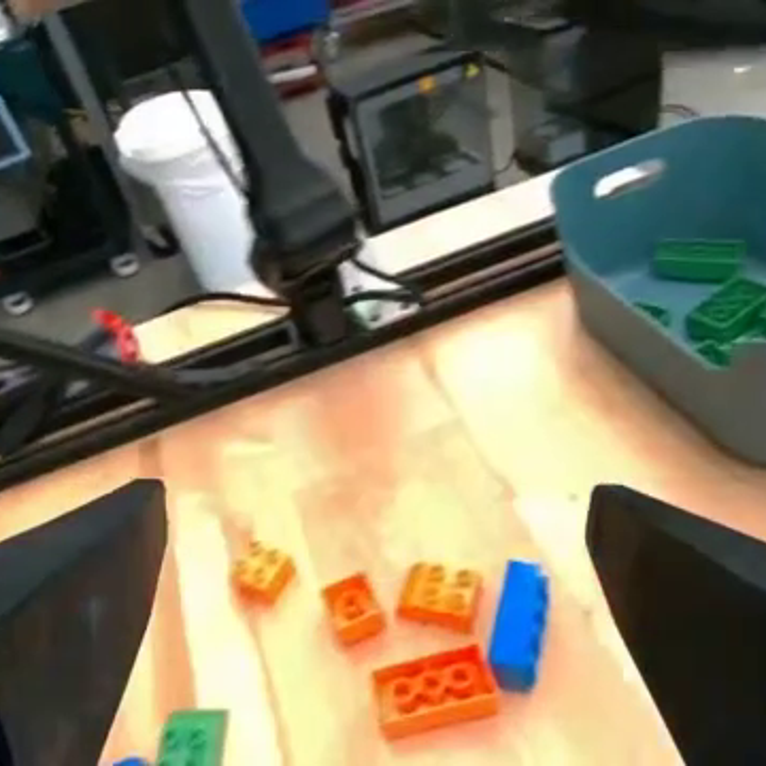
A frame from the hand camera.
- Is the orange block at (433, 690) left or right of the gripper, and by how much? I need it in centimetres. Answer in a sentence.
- The lateral offset of the orange block at (433, 690) from the gripper fingertips is 4.9 centimetres to the right.
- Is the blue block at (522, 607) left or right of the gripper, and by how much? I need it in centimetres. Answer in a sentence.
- The lateral offset of the blue block at (522, 607) from the gripper fingertips is 9.9 centimetres to the right.
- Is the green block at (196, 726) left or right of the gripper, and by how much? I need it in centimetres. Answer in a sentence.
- The lateral offset of the green block at (196, 726) from the gripper fingertips is 8.1 centimetres to the left.
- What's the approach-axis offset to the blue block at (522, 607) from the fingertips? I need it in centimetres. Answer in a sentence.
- Along where the gripper points, the separation between its tips and the blue block at (522, 607) is 21.8 centimetres.
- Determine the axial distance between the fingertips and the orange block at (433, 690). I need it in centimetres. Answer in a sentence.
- The gripper's remaining advance to be level with the orange block at (433, 690) is 19.6 centimetres.
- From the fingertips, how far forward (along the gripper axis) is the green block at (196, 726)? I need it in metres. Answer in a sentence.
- The approach-axis offset between the TCP and the green block at (196, 726) is 0.202 metres.
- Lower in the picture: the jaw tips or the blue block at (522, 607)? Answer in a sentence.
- In the picture, the blue block at (522, 607) appears lower than the jaw tips.
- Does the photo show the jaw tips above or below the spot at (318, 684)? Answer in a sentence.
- The jaw tips appear above the spot at (318, 684) in the photo.
